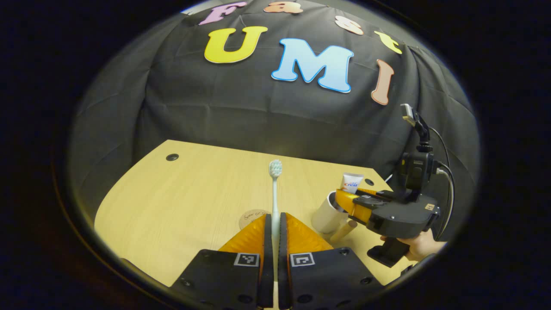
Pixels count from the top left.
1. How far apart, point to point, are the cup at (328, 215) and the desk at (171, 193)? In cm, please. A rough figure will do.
43cm
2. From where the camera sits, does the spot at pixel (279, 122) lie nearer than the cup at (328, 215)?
no
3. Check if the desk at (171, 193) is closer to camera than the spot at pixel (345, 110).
yes
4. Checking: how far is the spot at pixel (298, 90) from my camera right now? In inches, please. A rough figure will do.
25in
